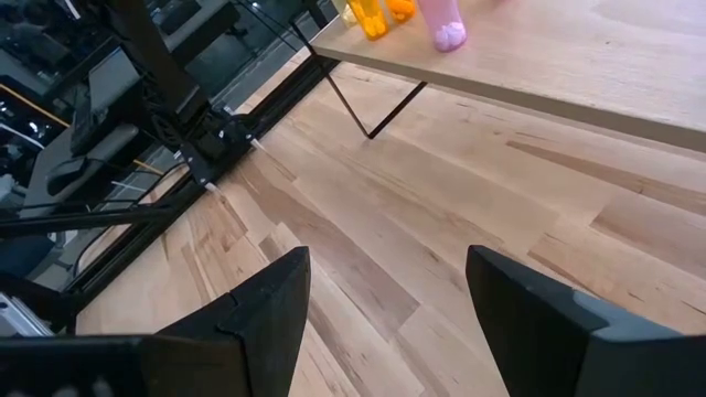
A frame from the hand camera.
Query: Please tell me the depth of the surface at (298, 254) as seen from the camera.
Result: ~10 cm
Query: Give me the depth of the surface at (319, 117).
Result: ~58 cm
Query: How far is the surface at (450, 182) from where the picture was taken?
Result: ~37 cm
Query: ok so the surface at (277, 41) and the surface at (13, 115), which one is further away from the camera in this shot
Result: the surface at (277, 41)
Query: What depth would a depth sensor at the camera report for the surface at (14, 301)?
Result: ~52 cm
Query: What depth does the camera see the surface at (35, 33) at?
Result: ~260 cm
Query: What's the 3D distance the surface at (450, 182) to the surface at (35, 33)?
Result: ~354 cm
Query: How far do you reckon the surface at (13, 115) is from the surface at (319, 117)?
Result: ~298 cm
